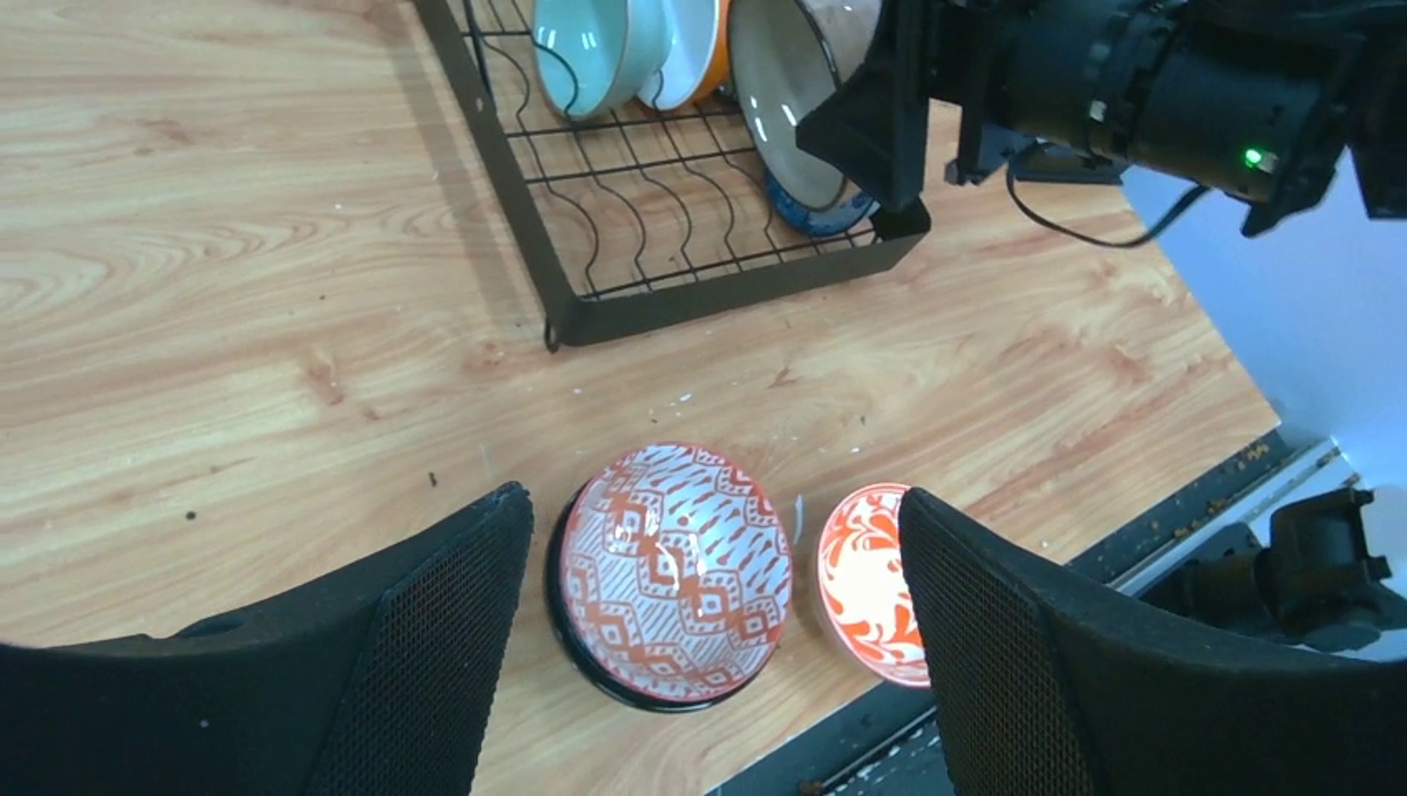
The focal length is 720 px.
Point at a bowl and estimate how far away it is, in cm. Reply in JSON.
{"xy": [666, 551], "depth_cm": 35.8}
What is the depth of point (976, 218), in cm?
65.2
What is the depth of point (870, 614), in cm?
43.5
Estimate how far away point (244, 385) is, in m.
0.37
